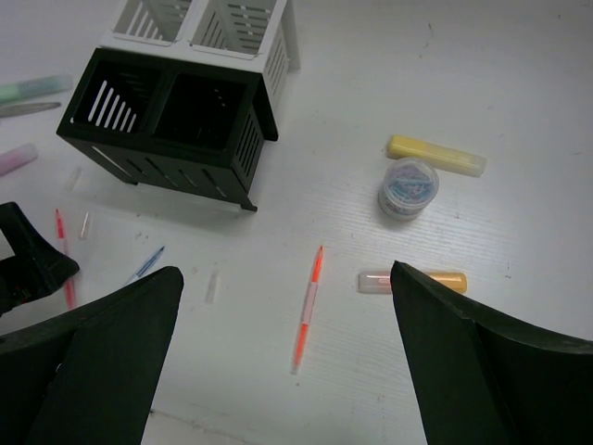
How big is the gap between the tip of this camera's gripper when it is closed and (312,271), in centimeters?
28.7

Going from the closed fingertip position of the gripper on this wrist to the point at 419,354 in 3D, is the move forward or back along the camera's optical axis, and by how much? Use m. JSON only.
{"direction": "back", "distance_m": 0.033}

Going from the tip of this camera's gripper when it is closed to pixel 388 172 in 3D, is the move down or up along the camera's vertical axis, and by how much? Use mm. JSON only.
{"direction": "up", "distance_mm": 78}

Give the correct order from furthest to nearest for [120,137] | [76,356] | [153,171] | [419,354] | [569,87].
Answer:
1. [569,87]
2. [153,171]
3. [120,137]
4. [419,354]
5. [76,356]

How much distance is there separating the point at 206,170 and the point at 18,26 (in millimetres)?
494

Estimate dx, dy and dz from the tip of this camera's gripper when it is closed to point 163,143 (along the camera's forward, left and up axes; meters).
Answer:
(0.197, 0.123, 0.097)

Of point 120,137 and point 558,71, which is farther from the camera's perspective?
point 558,71

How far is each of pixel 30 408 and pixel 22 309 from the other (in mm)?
487

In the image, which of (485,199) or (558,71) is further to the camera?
(558,71)

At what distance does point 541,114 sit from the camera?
46.5 cm

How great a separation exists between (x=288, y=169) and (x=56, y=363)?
0.412m

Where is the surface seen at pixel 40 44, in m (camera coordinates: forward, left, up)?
(0.562, 0.401, 0.281)

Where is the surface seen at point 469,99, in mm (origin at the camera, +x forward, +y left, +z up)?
(479, -226, 165)

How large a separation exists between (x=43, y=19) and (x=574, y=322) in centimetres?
84.9

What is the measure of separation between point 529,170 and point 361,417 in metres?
0.354

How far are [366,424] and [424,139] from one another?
1.125 feet

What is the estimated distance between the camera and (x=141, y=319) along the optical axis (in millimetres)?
112

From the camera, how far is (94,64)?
0.381 m

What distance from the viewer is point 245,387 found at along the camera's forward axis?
404 mm

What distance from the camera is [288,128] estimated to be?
487 mm

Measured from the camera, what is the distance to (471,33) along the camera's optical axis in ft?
1.661

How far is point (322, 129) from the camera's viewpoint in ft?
1.584

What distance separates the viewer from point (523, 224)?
429 mm

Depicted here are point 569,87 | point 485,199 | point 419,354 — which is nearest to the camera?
point 419,354

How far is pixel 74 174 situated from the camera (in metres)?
0.495

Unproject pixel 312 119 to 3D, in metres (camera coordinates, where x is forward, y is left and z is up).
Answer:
(0.489, -0.020, 0.141)

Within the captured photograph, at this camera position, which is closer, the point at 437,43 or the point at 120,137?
the point at 120,137
